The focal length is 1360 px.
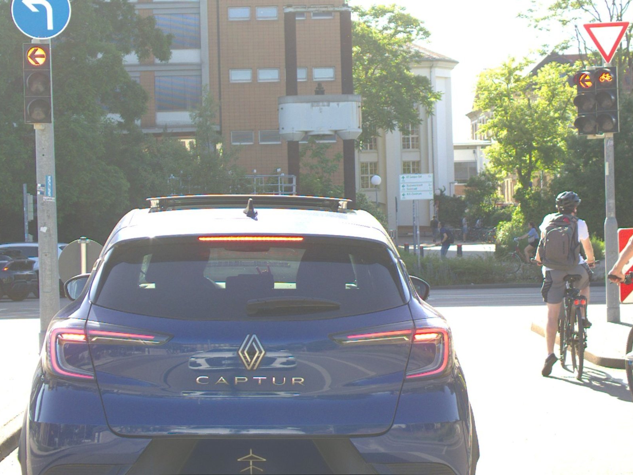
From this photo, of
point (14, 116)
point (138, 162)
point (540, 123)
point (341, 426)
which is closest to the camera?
point (341, 426)

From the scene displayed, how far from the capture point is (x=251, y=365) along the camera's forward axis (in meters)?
4.78

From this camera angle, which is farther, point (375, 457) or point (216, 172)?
point (216, 172)

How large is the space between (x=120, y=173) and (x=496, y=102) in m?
31.1

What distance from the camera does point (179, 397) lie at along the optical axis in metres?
4.88

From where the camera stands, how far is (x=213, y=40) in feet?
261

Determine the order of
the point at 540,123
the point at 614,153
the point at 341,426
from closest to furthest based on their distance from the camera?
the point at 341,426 < the point at 614,153 < the point at 540,123

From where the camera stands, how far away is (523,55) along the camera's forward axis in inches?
2837

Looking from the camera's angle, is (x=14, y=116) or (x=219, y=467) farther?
(x=14, y=116)

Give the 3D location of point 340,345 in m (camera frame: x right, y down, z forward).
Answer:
(0.09, 0.39, 4.92)

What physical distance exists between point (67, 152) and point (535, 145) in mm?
32863

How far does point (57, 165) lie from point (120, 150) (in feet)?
32.5

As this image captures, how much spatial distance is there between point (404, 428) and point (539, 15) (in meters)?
65.2

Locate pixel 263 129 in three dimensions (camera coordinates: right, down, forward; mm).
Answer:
(-3123, -6315, 79534)

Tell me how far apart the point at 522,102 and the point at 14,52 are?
33862 mm

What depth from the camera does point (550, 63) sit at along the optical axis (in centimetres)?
7051

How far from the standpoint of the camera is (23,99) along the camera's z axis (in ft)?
173

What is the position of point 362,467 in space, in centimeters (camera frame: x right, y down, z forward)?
(17, 82, 487)

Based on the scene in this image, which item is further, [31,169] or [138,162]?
[138,162]

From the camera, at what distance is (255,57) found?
7942 cm

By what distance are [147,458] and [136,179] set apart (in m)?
50.0

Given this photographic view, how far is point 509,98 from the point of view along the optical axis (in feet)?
259

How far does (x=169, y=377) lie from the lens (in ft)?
16.0
